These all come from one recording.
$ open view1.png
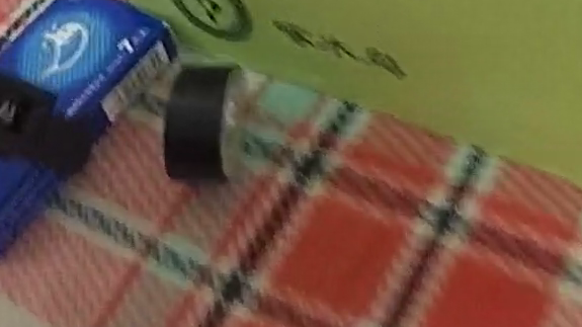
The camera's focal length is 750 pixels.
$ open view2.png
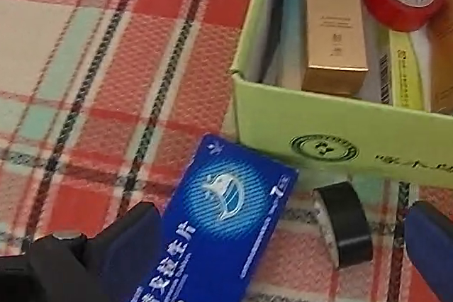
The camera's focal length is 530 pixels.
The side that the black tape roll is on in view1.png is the left.
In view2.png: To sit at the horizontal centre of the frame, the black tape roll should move left.
